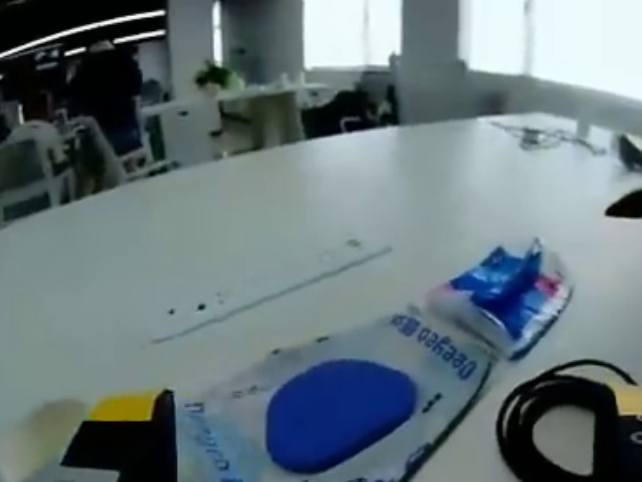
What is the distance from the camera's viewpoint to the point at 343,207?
1.817ft

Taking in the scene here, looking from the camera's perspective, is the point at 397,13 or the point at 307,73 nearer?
the point at 397,13

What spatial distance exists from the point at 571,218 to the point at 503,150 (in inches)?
16.56

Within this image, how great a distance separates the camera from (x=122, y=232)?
0.54m

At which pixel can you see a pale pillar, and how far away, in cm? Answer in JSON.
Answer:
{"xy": [432, 9], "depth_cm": 240.6}

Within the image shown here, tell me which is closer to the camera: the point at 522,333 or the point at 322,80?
the point at 522,333

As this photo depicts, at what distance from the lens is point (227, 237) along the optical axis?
0.49 m

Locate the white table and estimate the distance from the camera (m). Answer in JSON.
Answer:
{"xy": [303, 209], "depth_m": 0.558}

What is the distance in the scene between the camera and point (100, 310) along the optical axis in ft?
1.17

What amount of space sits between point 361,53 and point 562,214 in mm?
3362

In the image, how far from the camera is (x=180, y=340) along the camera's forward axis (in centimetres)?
31.5

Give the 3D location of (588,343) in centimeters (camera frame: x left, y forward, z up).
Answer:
(-23.3, 25.4, -9.4)

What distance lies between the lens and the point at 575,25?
1.58 m

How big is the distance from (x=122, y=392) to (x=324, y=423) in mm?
173

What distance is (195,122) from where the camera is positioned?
2.78 meters

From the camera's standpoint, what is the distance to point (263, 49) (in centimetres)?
489.5

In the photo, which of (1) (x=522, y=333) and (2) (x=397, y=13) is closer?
(1) (x=522, y=333)

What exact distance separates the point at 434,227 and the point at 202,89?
319.5 centimetres

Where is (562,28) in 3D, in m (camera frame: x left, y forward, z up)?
(-1.461, 1.654, 1.348)
